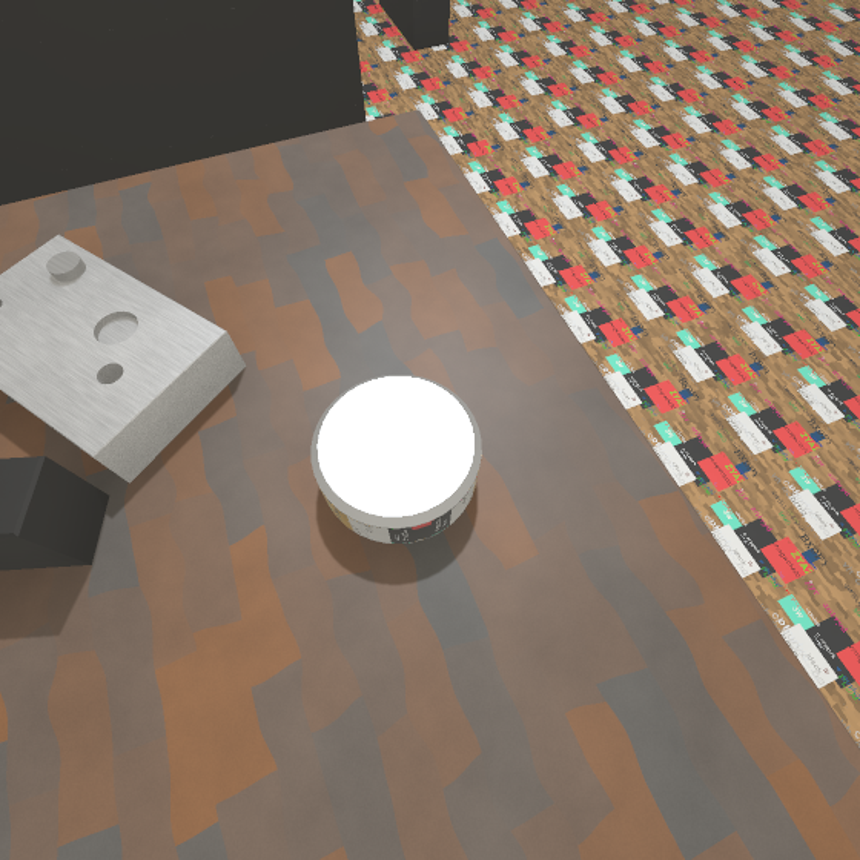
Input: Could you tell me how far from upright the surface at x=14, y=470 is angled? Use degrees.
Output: 90°.
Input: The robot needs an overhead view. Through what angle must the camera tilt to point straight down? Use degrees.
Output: 28°.
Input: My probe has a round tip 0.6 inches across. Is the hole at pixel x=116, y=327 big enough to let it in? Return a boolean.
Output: True
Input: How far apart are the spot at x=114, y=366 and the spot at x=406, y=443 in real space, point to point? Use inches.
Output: 6.6 inches.
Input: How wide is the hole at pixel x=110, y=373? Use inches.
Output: 0.5 inches.
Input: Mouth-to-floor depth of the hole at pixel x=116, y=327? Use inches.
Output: 0.2 inches.
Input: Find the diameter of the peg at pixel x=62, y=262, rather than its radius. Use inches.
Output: 0.7 inches.
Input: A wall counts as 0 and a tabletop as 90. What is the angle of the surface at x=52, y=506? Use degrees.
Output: 0°.
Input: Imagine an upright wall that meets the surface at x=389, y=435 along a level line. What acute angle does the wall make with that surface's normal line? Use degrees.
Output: 0°.
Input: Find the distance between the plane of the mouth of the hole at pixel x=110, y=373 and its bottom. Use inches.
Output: 0.5 inches.
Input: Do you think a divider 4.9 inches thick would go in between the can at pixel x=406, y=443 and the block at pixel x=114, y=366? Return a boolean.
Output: False
